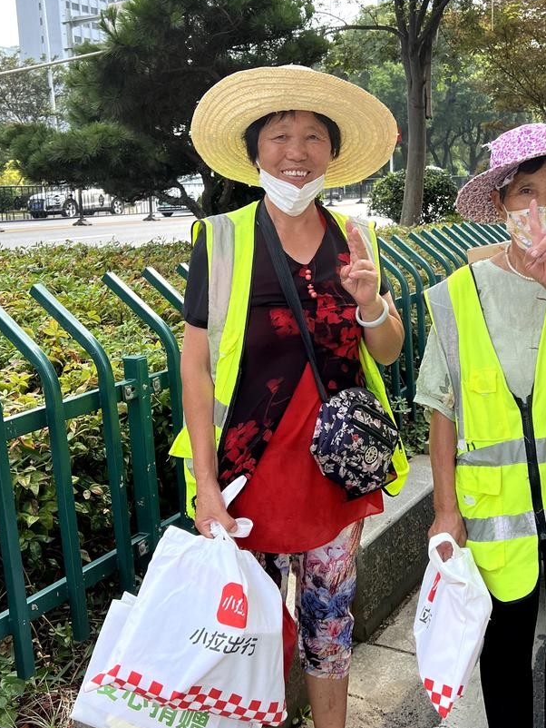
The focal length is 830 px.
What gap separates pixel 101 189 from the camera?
9790 mm

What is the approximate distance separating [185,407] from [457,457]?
71 cm

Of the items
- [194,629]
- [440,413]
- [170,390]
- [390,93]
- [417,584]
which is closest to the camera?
[194,629]

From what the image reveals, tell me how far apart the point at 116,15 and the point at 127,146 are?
1.34m

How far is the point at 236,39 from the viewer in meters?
8.93

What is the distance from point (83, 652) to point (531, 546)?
4.11ft

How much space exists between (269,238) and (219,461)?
22.1 inches

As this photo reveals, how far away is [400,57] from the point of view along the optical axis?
1535 cm

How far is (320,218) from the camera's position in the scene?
2.18m

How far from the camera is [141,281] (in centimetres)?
497

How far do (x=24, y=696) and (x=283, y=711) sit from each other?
70 centimetres

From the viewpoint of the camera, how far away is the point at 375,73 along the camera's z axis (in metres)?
54.9

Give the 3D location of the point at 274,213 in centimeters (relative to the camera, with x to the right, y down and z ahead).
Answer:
(0, -38, 209)

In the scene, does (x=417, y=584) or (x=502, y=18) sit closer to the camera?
(x=417, y=584)

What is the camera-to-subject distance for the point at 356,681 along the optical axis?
288 cm

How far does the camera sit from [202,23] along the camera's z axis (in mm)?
8662

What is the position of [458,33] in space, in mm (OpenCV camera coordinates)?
(3695, -6587, 16222)

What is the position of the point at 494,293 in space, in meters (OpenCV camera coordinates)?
(0.56, -0.18, 2.09)

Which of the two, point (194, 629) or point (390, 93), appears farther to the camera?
point (390, 93)

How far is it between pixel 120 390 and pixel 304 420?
68 cm

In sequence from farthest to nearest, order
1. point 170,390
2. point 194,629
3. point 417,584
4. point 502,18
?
point 502,18 → point 417,584 → point 170,390 → point 194,629

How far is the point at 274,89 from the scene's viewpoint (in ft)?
6.76
